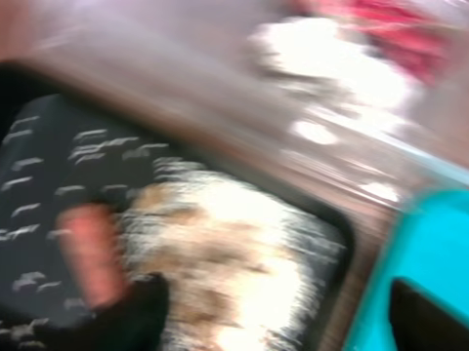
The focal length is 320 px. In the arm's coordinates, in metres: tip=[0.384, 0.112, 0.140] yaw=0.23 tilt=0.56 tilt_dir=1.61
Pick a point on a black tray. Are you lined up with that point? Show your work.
Black tray: at (17, 96)
Going straight down, the gripper lands at: (255, 239)
Offset right in the picture ≈ -0.173 m
Offset up in the picture ≈ 0.101 m
Picture right, in the arm's axes = (cos(yaw), sin(yaw)) = (cos(0.23), sin(0.23)) = (0.974, 0.228)
Picture up, in the arm's axes = (-sin(yaw), cos(yaw)) = (-0.228, 0.974)
Move = offset right * picture right + offset up * picture up = -0.173 * (0.974, 0.228) + 0.101 * (-0.228, 0.974) = (-0.192, 0.059) m
Target = tip + move = (0.384, 0.112) + (-0.192, 0.059) = (0.192, 0.171) m
Length of the move = sqrt((-0.192)^2 + 0.059^2) = 0.201 m
Lined up (within 0.02 m)? 0.201 >= 0.02, so no
